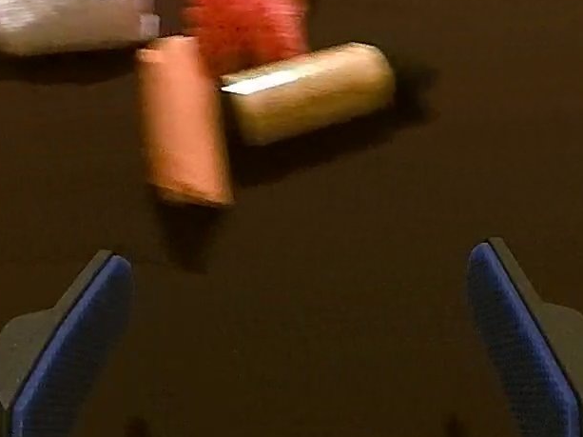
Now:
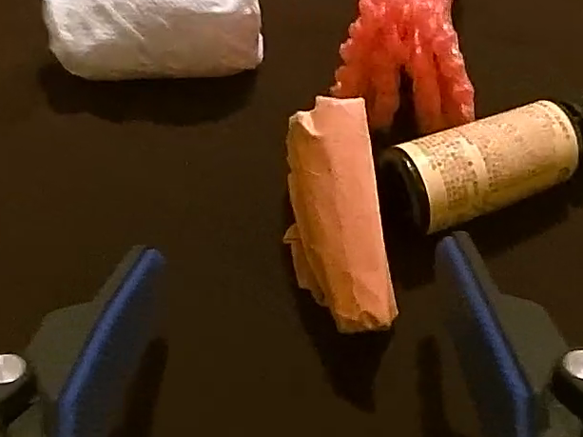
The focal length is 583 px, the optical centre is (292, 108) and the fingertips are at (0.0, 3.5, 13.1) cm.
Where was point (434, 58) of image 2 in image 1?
[262, 13]
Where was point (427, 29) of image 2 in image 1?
out of view
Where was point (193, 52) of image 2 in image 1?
[90, 29]
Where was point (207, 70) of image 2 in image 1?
[103, 42]
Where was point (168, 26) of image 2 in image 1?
[72, 9]
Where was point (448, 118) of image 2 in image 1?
[274, 57]
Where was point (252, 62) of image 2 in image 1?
[138, 35]
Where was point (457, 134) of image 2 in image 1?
[278, 66]
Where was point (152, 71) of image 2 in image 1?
[63, 46]
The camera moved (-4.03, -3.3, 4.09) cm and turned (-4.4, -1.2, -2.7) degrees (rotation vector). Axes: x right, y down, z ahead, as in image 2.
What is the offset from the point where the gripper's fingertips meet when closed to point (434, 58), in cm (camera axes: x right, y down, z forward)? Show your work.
Same point in image 1: (262, 13)
Lens distortion: small
Without the rotation = (262, 13) rotated by (4.4, 1.2, 2.7) degrees = (279, -35)
Shift in x = 279 - 434 = -155 px
Pixels from centre = 279 - 292 = -13 px
Depth = (focal length * move right - pixels from centre * move ahead) / shift = (583 * (-4.03) - (-13) * 4.09) / (-155) = (-2349.49 - (-53.17)) / (-155) = -2296.32 / (-155) = 14.8 cm
Right of the camera = (x - centre x) * depth / focal length = (434 - 292) * 14.8 / 583 = 3.6 cm
Down from the camera = (y - centre y) * depth / focal length = (58 - 108) * 14.8 / 583 = -1.3 cm
Offset = (right, down, depth) - fingertips = (3.6, -1.3, 14.8) - (0.0, 3.5, 13.1) = (3.6, -4.8, 1.7) cm
Between the fingers? no
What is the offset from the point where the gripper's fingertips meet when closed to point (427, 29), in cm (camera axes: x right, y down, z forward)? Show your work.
Same point in image 1: out of view, so can't triangulate
Estimated depth: about 14.0 cm
Right of the camera = (x - centre x) * depth / focal length = (427 - 292) * 14.0 / 583 = 3.2 cm
Down from the camera = (y - centre y) * depth / focal length = (29 - 108) * 14.0 / 583 = -1.9 cm
Offset = (right, down, depth) - fingertips = (3.2, -1.9, 14.0) - (0.0, 3.5, 13.1) = (3.2, -5.4, 0.9) cm
Between the fingers? no
